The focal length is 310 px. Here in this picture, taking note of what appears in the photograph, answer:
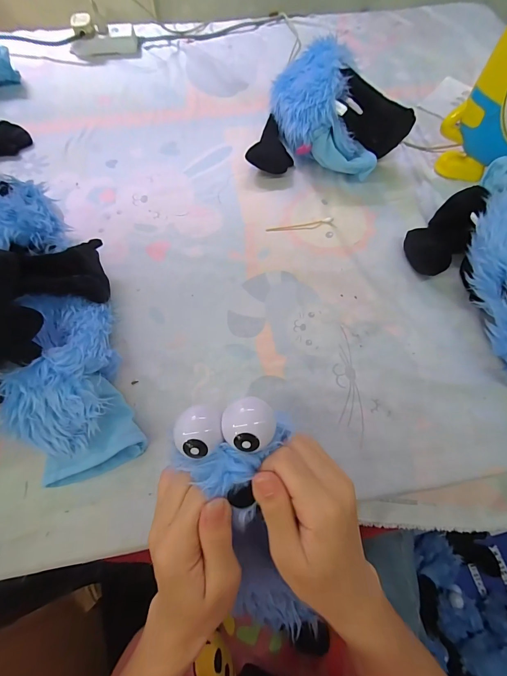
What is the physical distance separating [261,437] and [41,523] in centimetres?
23.9

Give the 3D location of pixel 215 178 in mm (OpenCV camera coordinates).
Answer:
(-59, -247, 485)

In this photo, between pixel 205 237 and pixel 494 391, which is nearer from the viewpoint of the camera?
pixel 494 391

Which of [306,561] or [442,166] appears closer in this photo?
[306,561]

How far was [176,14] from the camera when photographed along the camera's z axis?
56.68 inches

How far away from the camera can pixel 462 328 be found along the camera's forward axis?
37.0 centimetres

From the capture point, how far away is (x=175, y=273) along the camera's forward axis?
409 millimetres

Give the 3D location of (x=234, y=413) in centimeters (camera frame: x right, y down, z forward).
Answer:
(-1.3, 5.0, 20.6)

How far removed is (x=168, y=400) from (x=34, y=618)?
1.048ft

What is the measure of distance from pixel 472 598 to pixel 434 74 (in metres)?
1.270

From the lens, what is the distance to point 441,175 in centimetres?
49.7

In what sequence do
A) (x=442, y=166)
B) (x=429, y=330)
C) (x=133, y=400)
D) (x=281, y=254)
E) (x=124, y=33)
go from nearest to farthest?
(x=133, y=400) < (x=429, y=330) < (x=281, y=254) < (x=442, y=166) < (x=124, y=33)

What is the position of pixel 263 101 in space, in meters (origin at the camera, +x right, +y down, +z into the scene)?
(0.017, -0.425, 0.561)

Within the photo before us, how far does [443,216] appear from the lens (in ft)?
1.394

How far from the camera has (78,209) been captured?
0.453 meters

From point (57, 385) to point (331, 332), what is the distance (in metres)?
0.284

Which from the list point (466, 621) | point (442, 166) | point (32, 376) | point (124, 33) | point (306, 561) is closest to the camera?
point (306, 561)

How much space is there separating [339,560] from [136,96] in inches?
29.43

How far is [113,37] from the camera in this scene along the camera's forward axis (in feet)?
2.035

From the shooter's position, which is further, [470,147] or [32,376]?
[470,147]

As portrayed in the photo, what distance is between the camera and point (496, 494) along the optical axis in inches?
14.66

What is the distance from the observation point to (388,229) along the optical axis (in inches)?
17.22

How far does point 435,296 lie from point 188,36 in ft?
2.485
